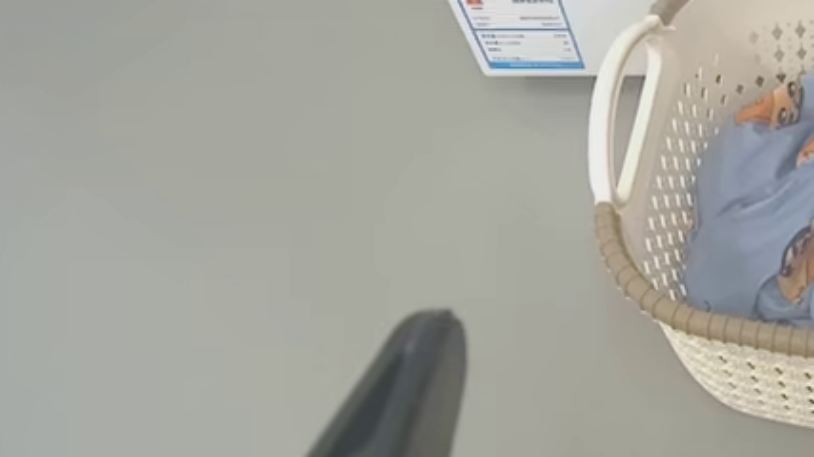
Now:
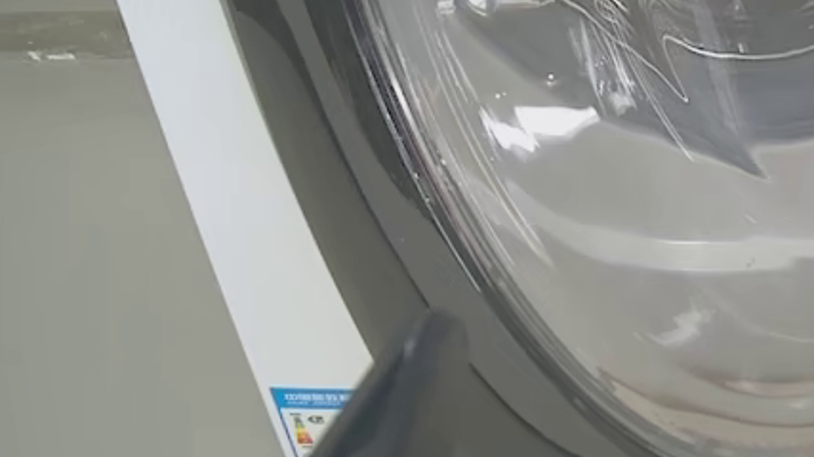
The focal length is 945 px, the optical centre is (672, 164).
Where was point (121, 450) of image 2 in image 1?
[310, 25]
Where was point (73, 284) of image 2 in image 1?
out of view
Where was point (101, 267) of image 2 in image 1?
out of view
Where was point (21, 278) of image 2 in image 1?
out of view
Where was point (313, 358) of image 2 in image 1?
out of view
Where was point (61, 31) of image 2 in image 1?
out of view
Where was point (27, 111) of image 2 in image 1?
out of view
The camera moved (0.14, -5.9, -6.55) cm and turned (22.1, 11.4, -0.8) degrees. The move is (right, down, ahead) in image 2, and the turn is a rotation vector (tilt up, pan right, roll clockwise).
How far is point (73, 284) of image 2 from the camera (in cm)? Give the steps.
Match in image 1: out of view, so can't triangulate
Estimated depth ≈ 83.9 cm
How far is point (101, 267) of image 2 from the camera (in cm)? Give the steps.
Match in image 1: out of view, so can't triangulate
Estimated depth ≈ 85.8 cm
